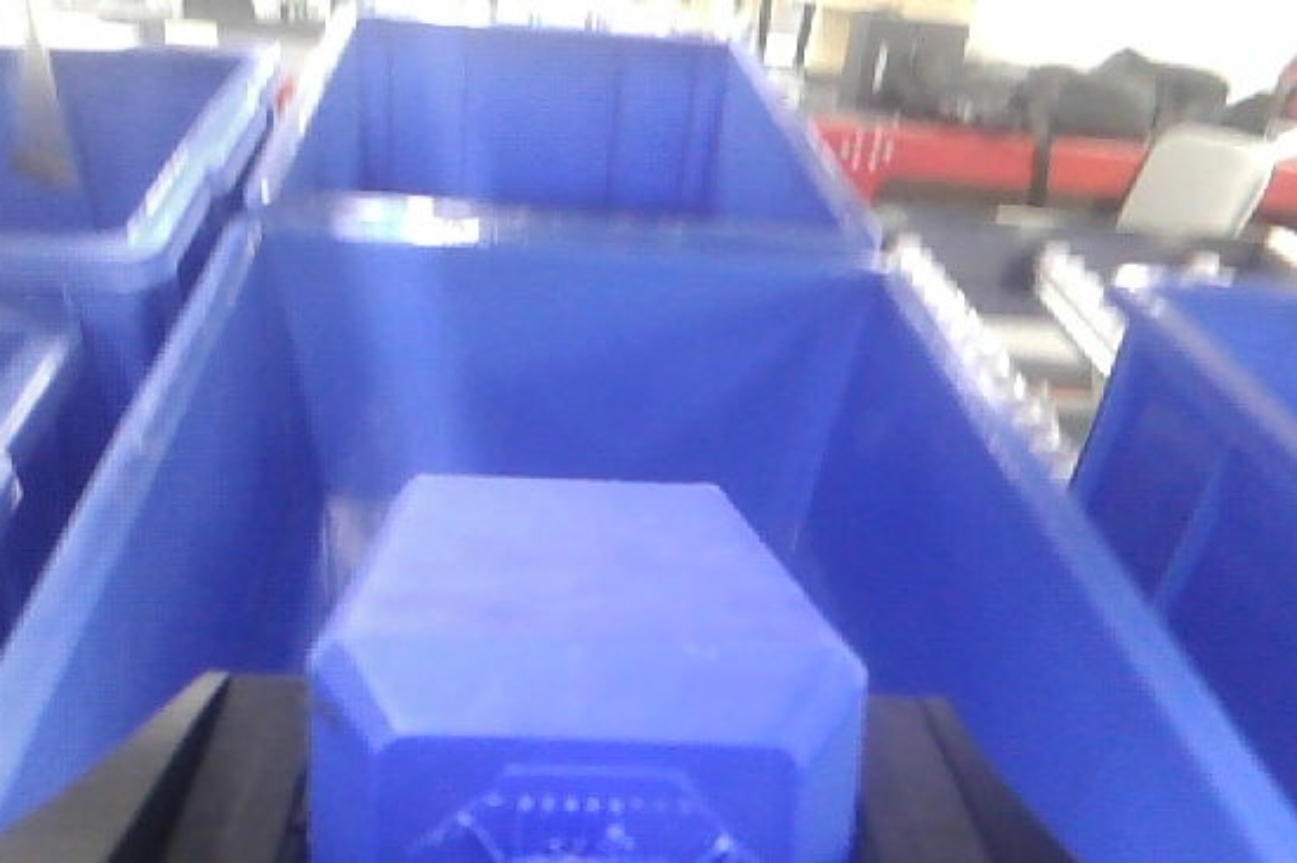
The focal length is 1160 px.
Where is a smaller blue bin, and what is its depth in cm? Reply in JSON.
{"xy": [619, 128], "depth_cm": 98.1}
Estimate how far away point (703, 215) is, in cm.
98.4
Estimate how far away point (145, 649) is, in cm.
39.6
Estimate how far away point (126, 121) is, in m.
0.758
